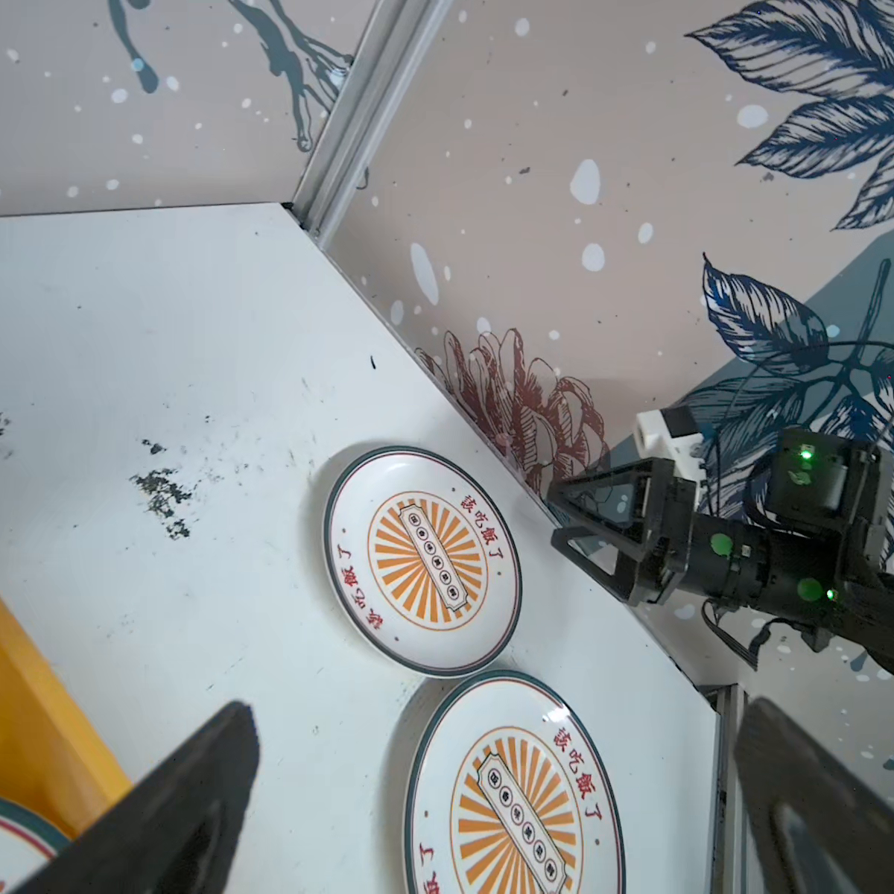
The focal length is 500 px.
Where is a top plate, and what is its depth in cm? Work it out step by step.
Pixel: (425, 572)
Edge pixels: (381, 449), (464, 674)
Size in the image = √((464 - 381)² + (674 - 449)²) = 240 px
Actual size ≈ 18.0 cm
Distance = focal length × actual size / size in the image = 500 × 18.0 / 240 = 37.5 cm
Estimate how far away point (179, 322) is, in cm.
38.4
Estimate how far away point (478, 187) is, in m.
0.508
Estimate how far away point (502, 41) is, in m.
0.450
